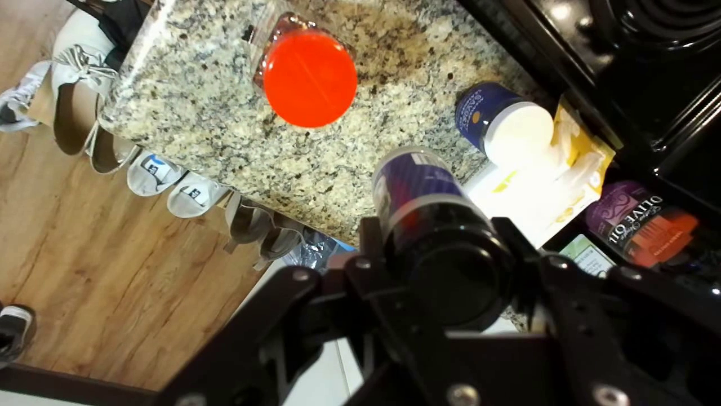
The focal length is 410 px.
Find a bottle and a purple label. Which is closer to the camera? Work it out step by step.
Bottle: pixel (646, 229), depth ≈ 44.5 cm
Purple label: pixel (489, 97), depth ≈ 40.4 cm
Depths: 40.4 < 44.5
Answer: purple label
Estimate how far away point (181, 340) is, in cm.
168.7
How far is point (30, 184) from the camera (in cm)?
122.1
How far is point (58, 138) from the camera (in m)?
0.689
